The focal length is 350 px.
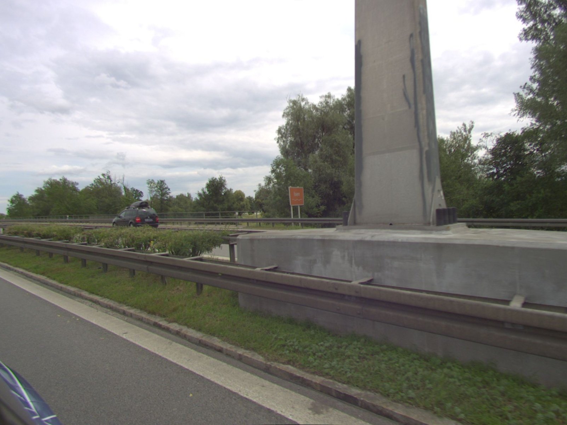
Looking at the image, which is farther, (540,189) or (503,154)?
(503,154)

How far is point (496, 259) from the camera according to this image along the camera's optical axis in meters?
2.73

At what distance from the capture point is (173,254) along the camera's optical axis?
10563 millimetres

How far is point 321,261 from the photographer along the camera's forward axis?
8.44 m

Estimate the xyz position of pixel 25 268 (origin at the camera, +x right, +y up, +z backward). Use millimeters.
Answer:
(-6910, -1471, -9834)

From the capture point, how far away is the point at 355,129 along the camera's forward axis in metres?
4.16

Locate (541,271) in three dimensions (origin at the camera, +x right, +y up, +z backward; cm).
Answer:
(192, -43, -254)

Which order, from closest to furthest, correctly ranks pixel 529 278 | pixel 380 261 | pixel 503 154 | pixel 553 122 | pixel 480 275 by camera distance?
pixel 529 278 → pixel 480 275 → pixel 380 261 → pixel 553 122 → pixel 503 154

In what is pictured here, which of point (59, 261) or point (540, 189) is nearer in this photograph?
point (59, 261)

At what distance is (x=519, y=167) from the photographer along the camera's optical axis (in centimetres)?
3115

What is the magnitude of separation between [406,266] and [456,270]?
0.45 meters

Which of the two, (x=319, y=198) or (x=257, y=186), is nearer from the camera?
(x=319, y=198)

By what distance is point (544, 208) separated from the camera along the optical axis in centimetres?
2800

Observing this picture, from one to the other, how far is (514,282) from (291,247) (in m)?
2.30

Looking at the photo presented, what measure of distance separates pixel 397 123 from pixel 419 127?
0.30m

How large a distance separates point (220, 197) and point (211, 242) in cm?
4994

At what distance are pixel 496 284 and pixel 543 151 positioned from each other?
122 ft

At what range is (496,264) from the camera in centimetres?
273

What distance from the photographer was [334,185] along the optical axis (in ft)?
150

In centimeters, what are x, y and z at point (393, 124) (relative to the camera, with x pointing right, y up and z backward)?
(122, 95, -385)

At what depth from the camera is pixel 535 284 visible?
2.57 m

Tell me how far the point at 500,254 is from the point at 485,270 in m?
0.17

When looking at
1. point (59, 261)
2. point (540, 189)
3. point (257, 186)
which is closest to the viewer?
point (59, 261)
